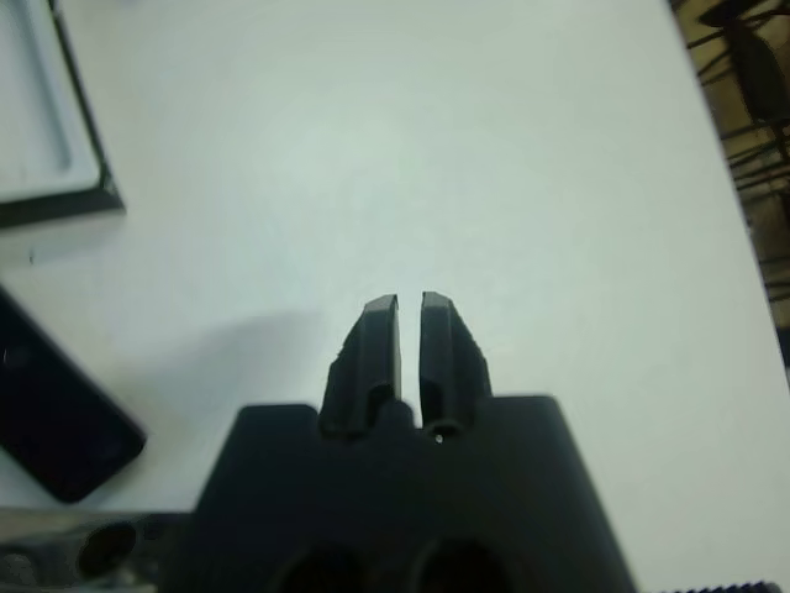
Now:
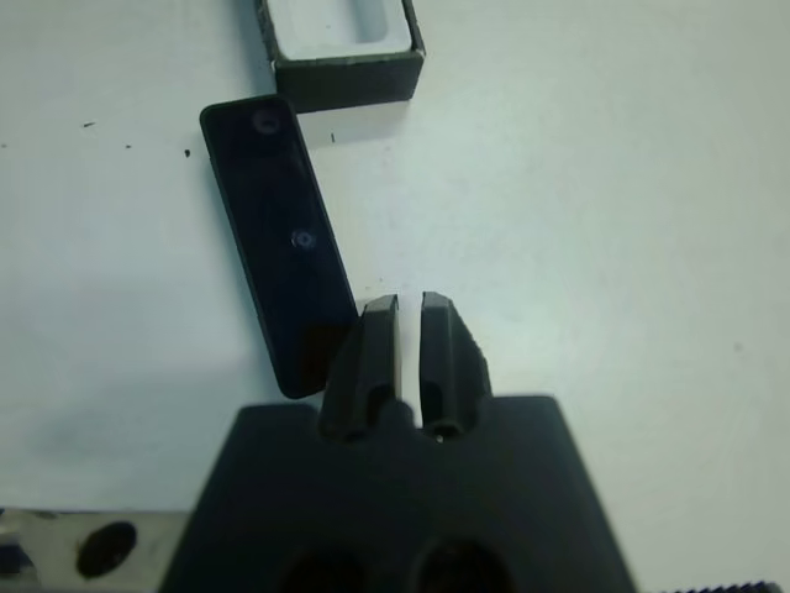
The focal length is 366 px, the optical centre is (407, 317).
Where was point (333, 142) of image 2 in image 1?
[32, 263]
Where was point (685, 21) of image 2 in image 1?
[428, 116]
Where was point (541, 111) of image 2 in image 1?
[282, 210]
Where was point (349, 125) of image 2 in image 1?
[54, 238]
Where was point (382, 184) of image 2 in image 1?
[96, 297]
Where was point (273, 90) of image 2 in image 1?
out of view
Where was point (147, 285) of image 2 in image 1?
out of view
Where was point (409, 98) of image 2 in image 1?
[126, 205]
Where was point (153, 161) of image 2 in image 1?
out of view
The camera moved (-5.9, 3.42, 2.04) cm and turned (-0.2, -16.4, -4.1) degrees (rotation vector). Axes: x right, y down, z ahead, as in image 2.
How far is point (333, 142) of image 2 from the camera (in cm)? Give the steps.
Match in image 1: (32, 263)
Lens distortion: too large to triangulate
Depth by eye: about 13.1 cm
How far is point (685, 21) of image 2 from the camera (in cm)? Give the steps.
Match in image 1: (428, 116)
Lens distortion: too large to triangulate
Depth by eye: about 17.3 cm
